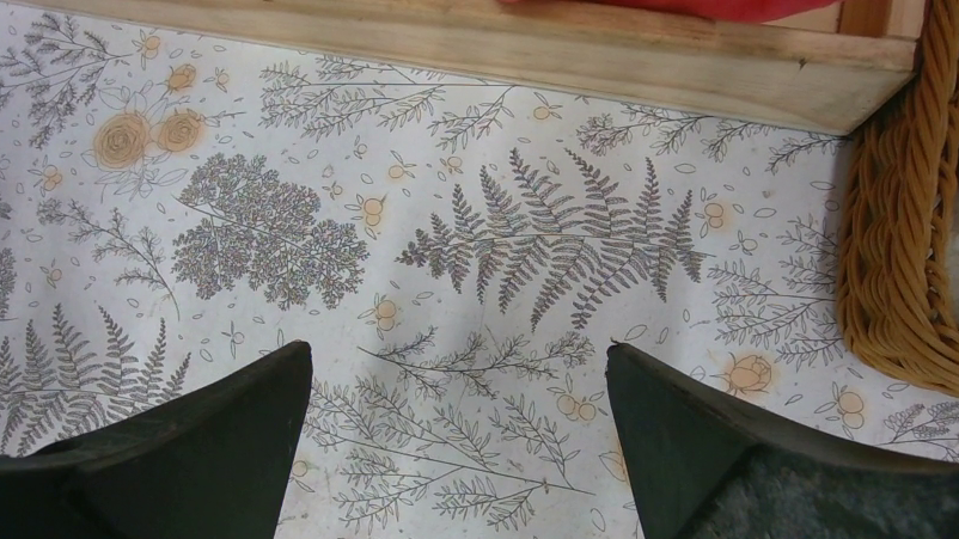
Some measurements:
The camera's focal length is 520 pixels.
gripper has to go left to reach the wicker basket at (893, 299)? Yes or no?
no
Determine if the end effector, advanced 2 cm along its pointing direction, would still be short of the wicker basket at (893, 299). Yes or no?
yes
